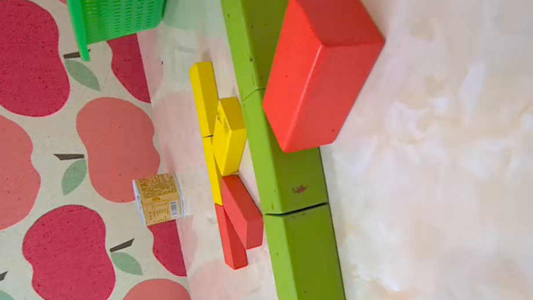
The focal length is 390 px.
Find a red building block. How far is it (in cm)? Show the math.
Pixel: (236, 266)
Edge pixels: (224, 210), (238, 269)
Size in pixels = sqrt((238 - 224)^2 + (269 - 210)^2) = 61 px
Real size ≈ 5.4 cm
Depth = focal length * real size / size in pixels = 390 * 5.4 / 61 = 34.5 cm
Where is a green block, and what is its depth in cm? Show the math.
Pixel: (298, 232)
Edge pixels: (273, 275), (339, 263)
Size in pixels = sqrt((339 - 273)^2 + (275 - 263)^2) = 67 px
Real size ≈ 3.8 cm
Depth = focal length * real size / size in pixels = 390 * 3.8 / 67 = 22.1 cm
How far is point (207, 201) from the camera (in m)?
0.471
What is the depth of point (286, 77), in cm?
16.4
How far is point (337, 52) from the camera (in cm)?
14.4
